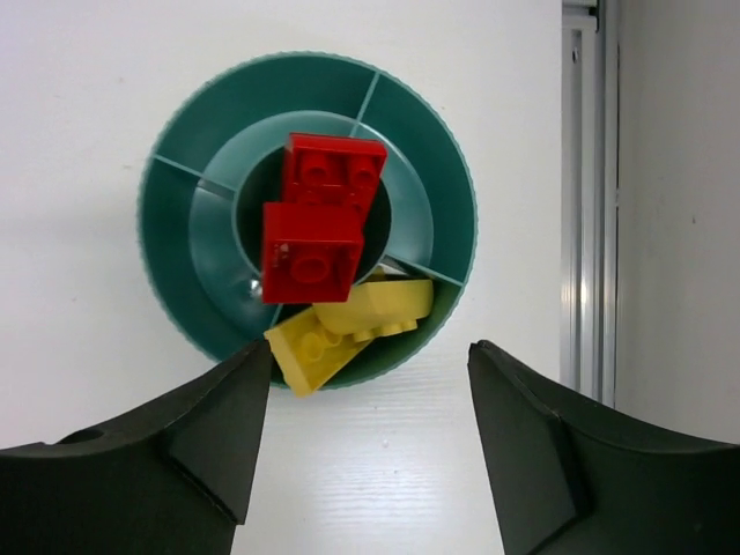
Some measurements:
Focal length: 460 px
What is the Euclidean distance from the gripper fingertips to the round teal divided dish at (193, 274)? 14.2 centimeters.
